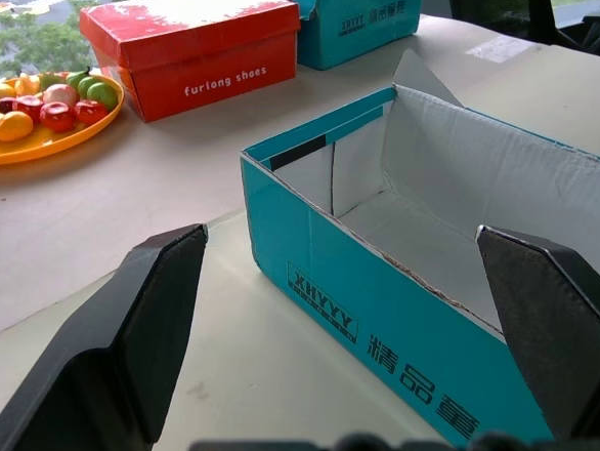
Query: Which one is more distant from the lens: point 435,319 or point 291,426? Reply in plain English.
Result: Of point 435,319 and point 291,426, the one farther from the camera is point 291,426.
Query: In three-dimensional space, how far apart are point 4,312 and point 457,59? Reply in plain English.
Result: The segment joining point 4,312 and point 457,59 has a length of 22.6 inches.
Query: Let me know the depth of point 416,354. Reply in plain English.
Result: The range from the camera to point 416,354 is 6.7 inches.
